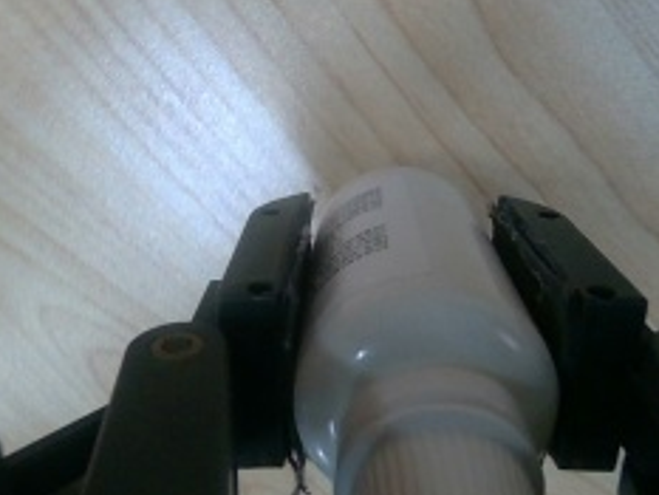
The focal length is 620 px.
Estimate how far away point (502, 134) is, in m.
0.122
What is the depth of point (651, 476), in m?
0.068
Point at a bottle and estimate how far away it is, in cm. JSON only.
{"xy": [420, 306], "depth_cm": 7.2}
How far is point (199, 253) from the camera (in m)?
0.133
